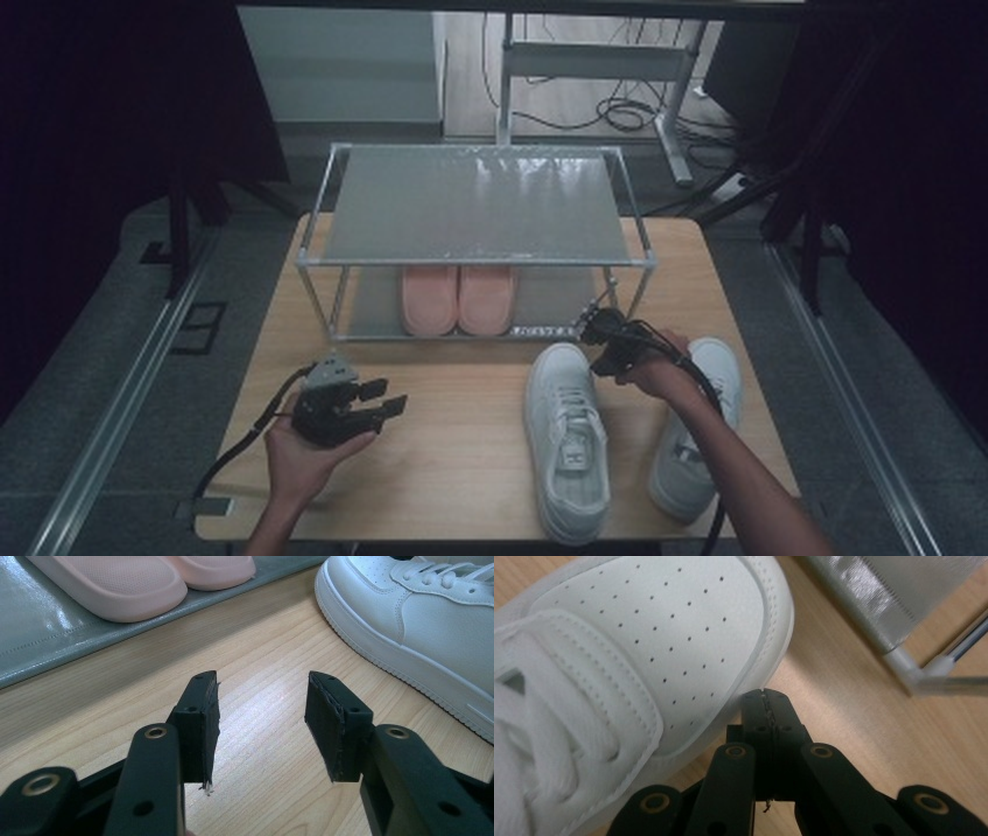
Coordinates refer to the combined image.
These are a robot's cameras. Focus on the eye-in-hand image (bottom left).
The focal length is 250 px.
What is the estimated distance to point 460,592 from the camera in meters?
0.214

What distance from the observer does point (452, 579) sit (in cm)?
22.0

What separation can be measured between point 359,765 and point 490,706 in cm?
20.0

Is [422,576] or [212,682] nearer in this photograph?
[212,682]

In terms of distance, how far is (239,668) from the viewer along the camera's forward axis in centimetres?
22.0

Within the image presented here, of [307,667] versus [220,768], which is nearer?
[220,768]

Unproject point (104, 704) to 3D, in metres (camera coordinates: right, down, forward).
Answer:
(-0.101, 0.005, 0.179)

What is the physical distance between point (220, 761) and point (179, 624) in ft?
0.448

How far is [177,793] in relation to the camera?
0.181 feet

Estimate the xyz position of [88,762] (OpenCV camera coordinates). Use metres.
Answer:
(-0.098, 0.041, 0.155)

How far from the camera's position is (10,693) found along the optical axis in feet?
0.557

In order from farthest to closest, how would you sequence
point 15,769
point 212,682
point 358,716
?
1. point 15,769
2. point 212,682
3. point 358,716

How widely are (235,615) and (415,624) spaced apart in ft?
0.562

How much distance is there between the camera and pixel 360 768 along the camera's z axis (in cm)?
8.3

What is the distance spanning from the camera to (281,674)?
0.738ft

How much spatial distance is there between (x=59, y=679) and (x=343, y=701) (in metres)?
0.196

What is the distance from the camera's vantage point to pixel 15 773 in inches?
5.71
